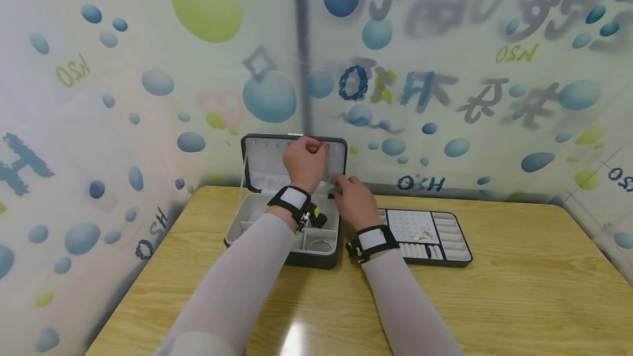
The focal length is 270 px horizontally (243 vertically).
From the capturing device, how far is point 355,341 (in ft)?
1.528

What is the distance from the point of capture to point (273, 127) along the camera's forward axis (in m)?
0.637

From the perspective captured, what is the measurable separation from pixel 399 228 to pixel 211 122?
527mm

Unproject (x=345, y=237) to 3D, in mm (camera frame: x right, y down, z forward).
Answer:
(69, 157, 637)

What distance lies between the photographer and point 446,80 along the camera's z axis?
0.536 metres

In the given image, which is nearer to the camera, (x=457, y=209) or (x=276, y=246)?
(x=276, y=246)

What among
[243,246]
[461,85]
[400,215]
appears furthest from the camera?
[400,215]

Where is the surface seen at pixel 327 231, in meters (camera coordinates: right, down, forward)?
(0.025, 0.136, 0.614)

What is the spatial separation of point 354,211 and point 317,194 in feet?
0.457

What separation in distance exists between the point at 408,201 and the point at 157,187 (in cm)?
62.2

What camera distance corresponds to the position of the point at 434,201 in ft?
2.294

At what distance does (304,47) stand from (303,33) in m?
0.027

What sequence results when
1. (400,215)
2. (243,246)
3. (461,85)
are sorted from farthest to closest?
(400,215), (461,85), (243,246)

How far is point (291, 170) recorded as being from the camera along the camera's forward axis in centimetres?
52.8

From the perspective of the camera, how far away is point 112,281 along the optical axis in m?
0.510

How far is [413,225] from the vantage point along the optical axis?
625 millimetres

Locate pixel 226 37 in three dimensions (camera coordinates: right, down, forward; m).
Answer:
(-0.171, -0.297, 0.500)

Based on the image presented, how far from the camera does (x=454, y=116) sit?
59.8 cm

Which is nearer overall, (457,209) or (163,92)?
(163,92)

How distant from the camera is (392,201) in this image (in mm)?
712

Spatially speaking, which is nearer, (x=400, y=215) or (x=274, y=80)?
(x=274, y=80)

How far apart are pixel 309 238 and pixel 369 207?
0.172 meters

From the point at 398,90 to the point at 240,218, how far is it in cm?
47.8
